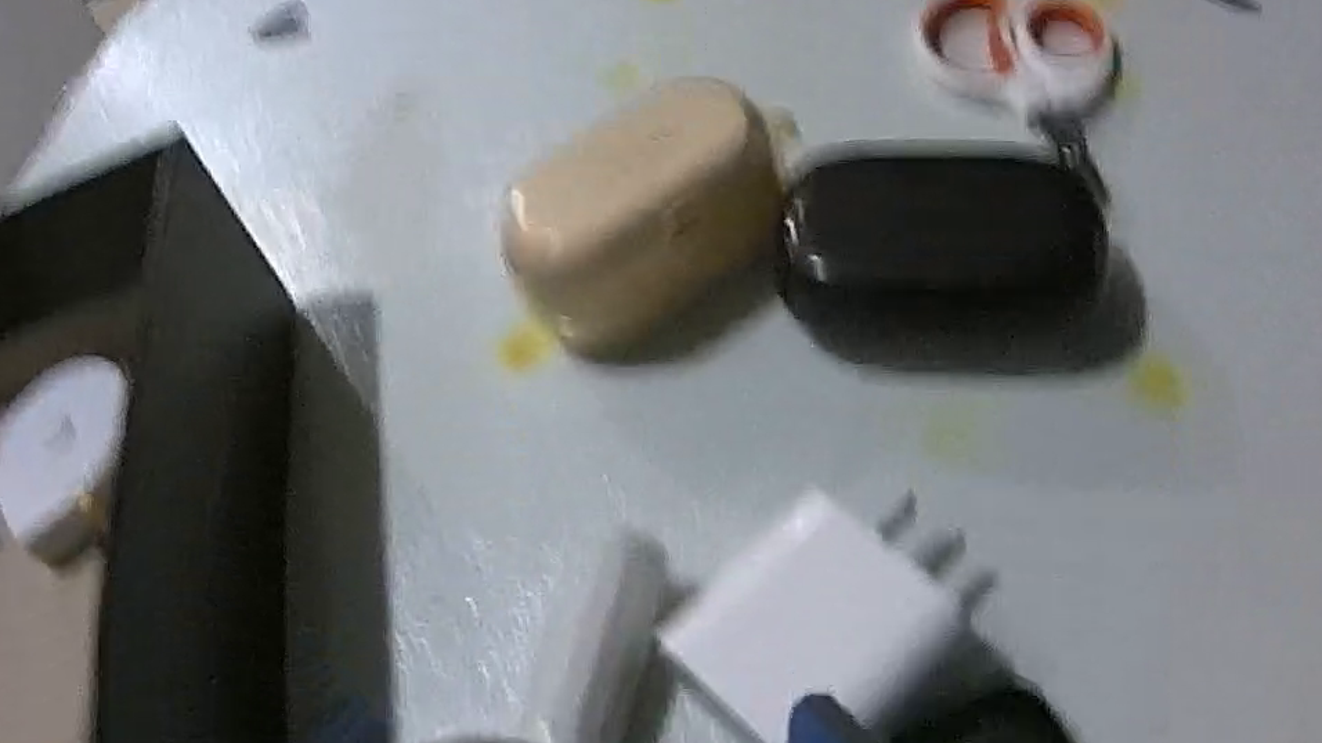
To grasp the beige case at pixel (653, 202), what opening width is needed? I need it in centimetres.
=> 4.6
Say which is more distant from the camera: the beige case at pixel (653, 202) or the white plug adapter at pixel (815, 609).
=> beige case
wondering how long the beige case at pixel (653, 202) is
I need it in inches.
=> 2.7
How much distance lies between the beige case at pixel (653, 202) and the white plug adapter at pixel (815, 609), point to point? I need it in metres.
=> 0.099
